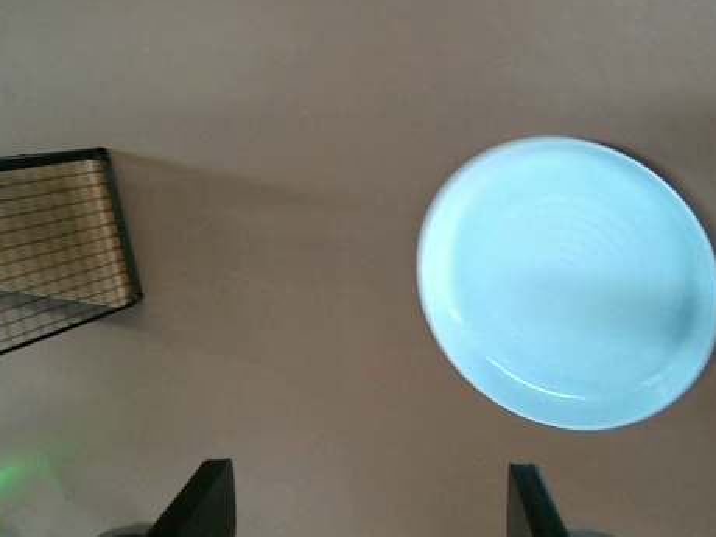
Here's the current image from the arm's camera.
(1) Let me know the depth of pixel 316,411. Tell me briefly.
Solution: Approximately 54 cm.
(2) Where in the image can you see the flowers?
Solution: No flowers in view, so I can't say.
(3) From the camera, how far is pixel 366,374? Answer in a sentence.
Solution: I'd estimate 49 cm.
(4) Find a light blue plate. Give the pixel, then the depth in cm.
Solution: 570,284, 36 cm
